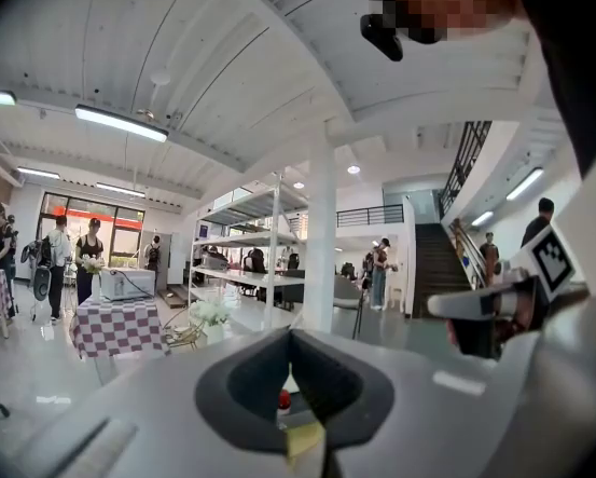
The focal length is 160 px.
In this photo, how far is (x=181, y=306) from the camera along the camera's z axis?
2.880 m

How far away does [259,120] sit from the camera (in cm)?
173.7

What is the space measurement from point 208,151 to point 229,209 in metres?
1.045

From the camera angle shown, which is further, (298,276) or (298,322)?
(298,276)

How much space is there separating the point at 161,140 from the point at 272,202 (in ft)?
5.092

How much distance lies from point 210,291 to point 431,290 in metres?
4.115

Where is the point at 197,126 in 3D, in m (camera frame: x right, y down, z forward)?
(-1.293, -1.514, 1.701)

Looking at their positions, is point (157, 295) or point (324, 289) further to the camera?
point (157, 295)

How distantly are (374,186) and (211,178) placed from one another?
699.0cm

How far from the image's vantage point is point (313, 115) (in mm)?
1688

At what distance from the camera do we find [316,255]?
1525 mm

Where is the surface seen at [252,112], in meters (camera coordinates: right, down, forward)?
(-0.506, -1.496, 1.614)

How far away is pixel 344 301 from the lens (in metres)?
1.774

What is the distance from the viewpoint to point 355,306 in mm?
1779

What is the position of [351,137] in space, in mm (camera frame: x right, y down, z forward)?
(623, -1158, 1674)

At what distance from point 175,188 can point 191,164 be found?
1.124 metres

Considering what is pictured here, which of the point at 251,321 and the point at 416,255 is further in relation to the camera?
the point at 416,255

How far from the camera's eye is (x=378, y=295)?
3217 millimetres

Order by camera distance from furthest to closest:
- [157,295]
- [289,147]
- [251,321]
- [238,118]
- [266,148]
[157,295] > [266,148] > [289,147] > [238,118] > [251,321]

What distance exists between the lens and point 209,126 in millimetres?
1741

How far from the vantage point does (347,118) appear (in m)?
1.453

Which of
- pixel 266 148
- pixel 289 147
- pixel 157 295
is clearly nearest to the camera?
pixel 289 147

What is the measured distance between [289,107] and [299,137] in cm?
44.0
